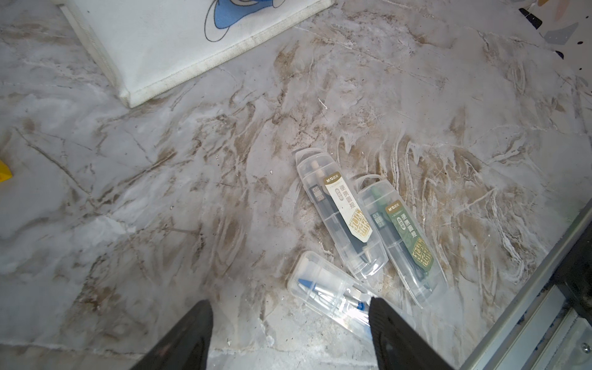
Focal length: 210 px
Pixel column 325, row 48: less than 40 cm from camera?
yes
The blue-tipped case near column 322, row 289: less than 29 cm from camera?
yes
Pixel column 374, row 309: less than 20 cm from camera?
yes
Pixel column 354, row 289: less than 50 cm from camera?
yes
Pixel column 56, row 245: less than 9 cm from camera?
no
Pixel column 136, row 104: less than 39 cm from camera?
yes
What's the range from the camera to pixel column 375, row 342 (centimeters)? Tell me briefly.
8.9 cm.
